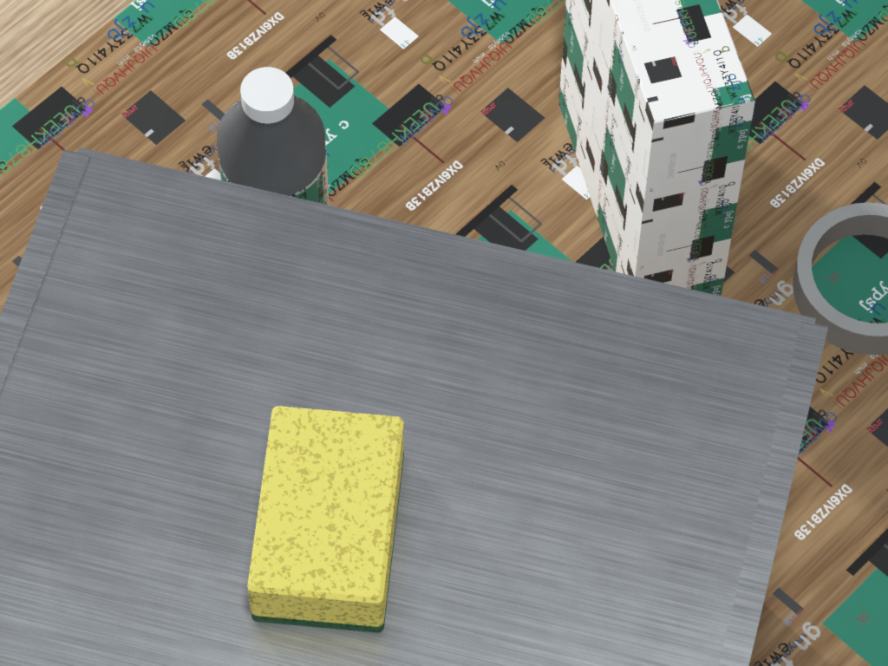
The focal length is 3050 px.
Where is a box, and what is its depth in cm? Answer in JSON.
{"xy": [658, 132], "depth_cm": 167.7}
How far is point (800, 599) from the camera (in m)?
1.770
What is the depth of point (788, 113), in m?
1.931
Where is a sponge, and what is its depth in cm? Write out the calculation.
Pixel: (327, 519)
Edge pixels: (313, 626), (338, 411)
Apparent size = √((338 - 313)² + (626 - 411)²) = 216 px
True size ≈ 10.0 cm
Distance = focal length · true size / apparent size = 3050 · 10.0 / 216 = 141.2 cm
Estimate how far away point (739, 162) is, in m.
1.730
